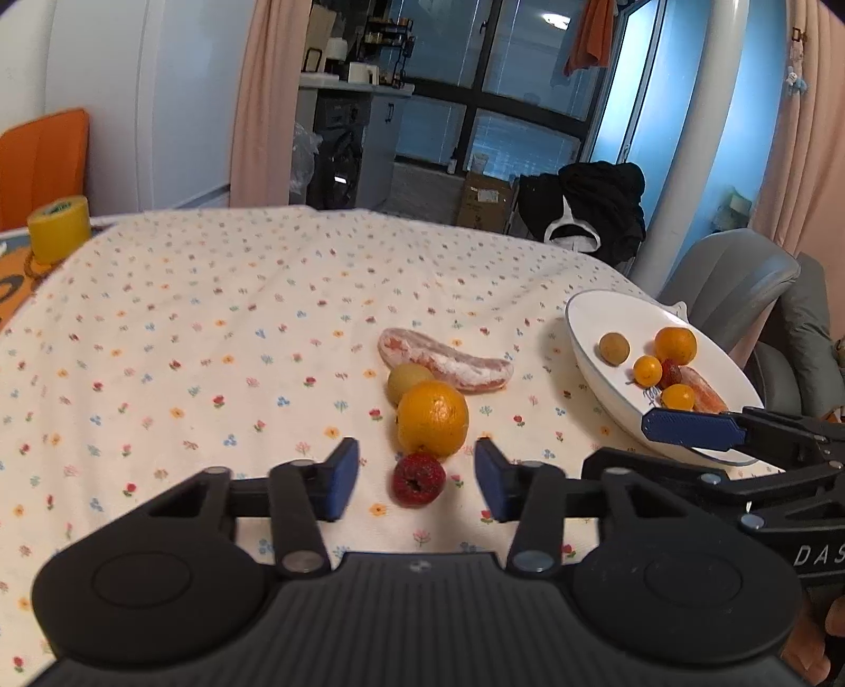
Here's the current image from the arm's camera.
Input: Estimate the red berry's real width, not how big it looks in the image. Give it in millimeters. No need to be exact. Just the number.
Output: 24
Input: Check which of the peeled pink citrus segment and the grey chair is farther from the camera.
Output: grey chair
